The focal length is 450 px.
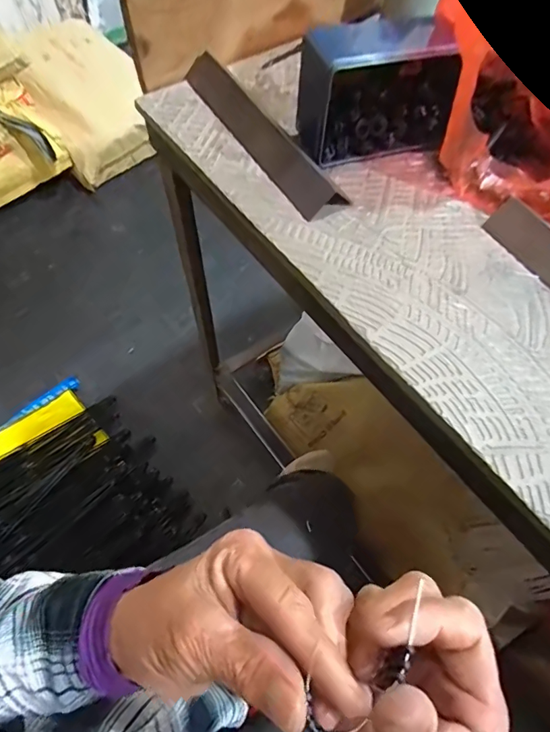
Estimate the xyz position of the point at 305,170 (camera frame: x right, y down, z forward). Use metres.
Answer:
(0.029, -0.180, 0.420)

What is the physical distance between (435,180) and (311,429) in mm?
718

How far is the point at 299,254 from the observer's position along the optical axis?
396 millimetres

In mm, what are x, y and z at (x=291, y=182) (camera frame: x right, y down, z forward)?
(16, -172, 428)

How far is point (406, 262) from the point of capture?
0.399m

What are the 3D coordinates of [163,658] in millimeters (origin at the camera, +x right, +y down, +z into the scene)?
(-45, 117, 182)

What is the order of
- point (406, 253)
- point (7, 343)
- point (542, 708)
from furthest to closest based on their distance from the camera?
point (7, 343) > point (542, 708) > point (406, 253)

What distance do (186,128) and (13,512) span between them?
2.914 feet

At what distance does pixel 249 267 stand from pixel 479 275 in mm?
1103

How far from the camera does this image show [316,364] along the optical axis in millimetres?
1056

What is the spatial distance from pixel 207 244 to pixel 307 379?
58.8 centimetres

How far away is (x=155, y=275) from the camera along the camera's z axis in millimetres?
1736

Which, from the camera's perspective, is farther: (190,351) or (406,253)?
(190,351)

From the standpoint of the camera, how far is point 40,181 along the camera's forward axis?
157.3cm

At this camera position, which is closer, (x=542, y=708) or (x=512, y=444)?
(x=512, y=444)

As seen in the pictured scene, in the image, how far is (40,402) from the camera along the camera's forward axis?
115.3 centimetres

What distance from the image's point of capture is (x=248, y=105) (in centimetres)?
46.5

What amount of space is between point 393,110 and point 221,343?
36.50 inches

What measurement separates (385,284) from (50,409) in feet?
3.370

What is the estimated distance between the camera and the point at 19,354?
1307mm

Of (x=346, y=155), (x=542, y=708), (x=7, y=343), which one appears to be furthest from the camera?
(x=7, y=343)

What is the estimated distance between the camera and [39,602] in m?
0.229
